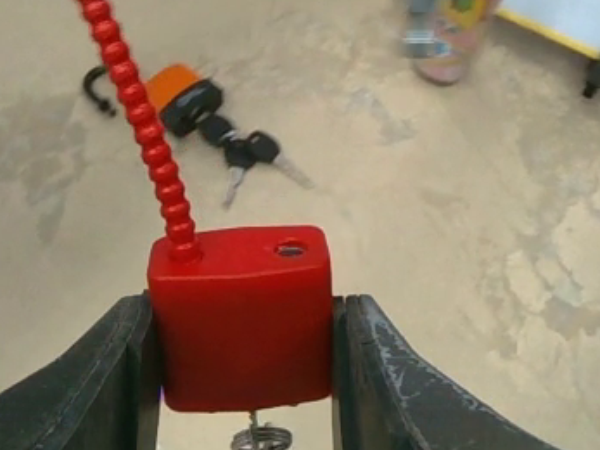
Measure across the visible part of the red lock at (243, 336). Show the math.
Real span ≈ 3.3 cm
Opposite edges: (236, 228), (248, 409)
Apparent span = √((248 - 236)² + (409 - 228)²) = 181 px
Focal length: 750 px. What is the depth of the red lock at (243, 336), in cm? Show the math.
Depth = focal length · real span / apparent span = 750 · 3.3 / 181 = 13.7 cm
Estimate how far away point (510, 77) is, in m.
0.583
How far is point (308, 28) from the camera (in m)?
0.579
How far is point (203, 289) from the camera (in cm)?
12.8
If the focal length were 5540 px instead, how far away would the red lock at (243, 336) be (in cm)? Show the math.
Depth = focal length · real span / apparent span = 5540 · 3.3 / 181 = 101.0 cm
